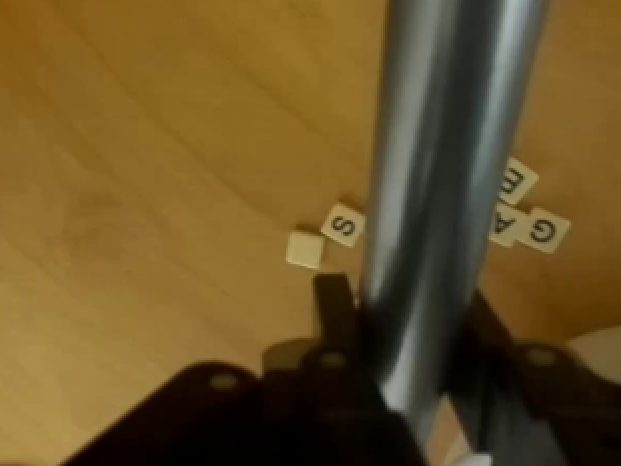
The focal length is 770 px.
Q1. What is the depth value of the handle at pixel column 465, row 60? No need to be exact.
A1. 101 mm

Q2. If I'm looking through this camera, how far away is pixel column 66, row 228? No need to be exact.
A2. 444 mm

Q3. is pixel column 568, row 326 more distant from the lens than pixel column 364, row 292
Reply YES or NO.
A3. YES

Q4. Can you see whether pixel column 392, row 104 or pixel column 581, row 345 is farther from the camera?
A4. Pixel column 581, row 345

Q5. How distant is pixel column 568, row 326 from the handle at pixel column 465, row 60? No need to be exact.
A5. 328 mm

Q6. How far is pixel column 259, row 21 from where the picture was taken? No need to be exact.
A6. 375 mm

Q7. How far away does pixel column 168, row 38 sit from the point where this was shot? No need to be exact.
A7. 388 mm

